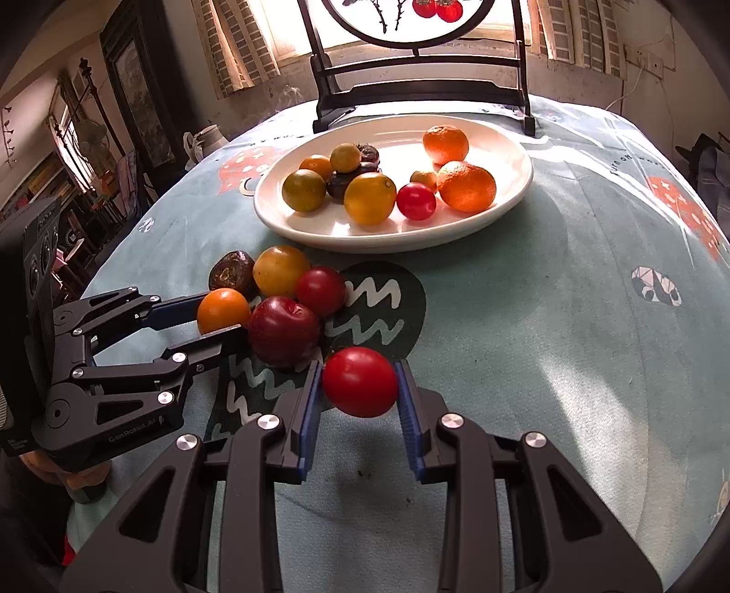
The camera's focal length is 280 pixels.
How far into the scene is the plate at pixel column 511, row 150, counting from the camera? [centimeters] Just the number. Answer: 21.1
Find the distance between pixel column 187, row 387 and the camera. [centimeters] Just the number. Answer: 11.2
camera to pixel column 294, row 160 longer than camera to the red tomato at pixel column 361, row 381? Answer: yes
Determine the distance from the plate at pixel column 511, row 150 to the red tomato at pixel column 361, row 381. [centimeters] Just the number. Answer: 24.7
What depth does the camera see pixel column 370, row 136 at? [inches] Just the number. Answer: 12.2
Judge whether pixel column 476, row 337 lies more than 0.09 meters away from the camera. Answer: yes
